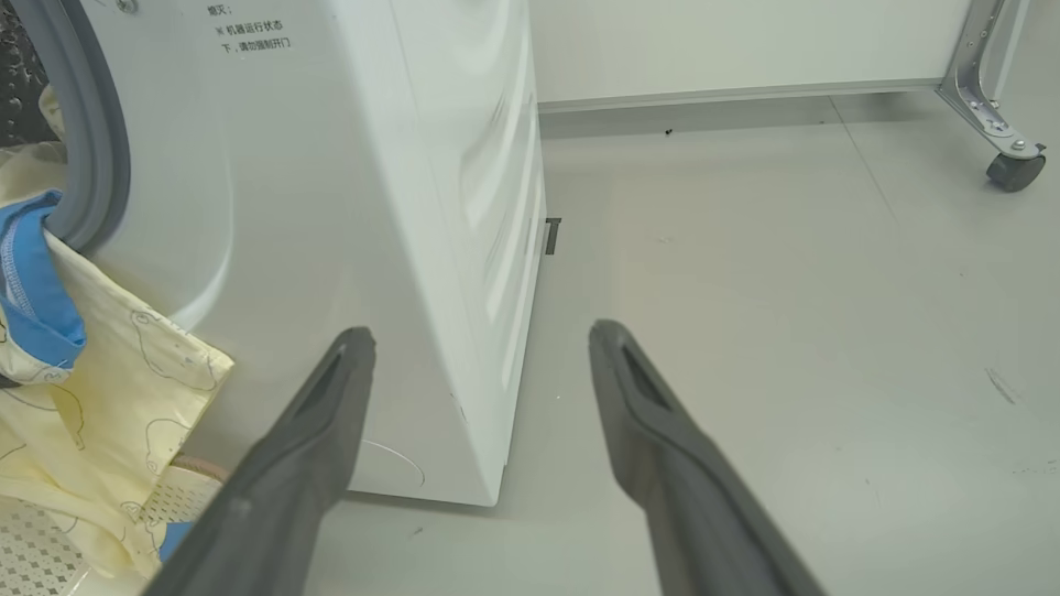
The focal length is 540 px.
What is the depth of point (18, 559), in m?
0.47
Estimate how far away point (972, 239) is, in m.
0.64
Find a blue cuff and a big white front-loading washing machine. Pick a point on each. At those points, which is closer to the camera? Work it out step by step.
Blue cuff: at (41, 313), depth ≈ 34.8 cm
Big white front-loading washing machine: at (266, 24), depth ≈ 20.0 cm
Comparison: 20.0 < 34.8
Answer: big white front-loading washing machine
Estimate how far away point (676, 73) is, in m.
0.81
